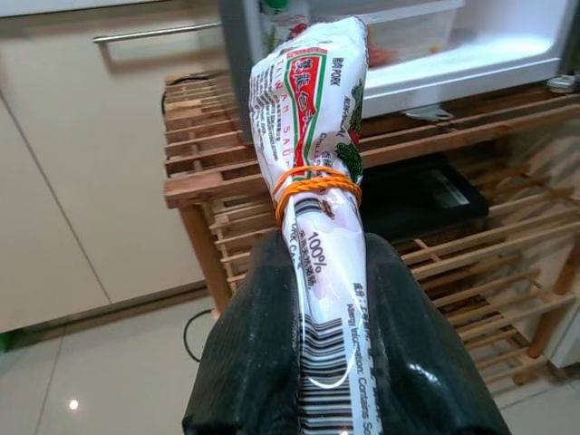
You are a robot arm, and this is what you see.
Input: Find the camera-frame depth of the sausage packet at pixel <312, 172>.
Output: 92 millimetres
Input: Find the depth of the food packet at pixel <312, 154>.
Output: 96 millimetres
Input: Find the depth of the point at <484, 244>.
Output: 543 millimetres
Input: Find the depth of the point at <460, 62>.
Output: 433 millimetres
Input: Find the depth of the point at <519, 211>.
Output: 588 millimetres
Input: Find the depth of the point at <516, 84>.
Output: 446 millimetres
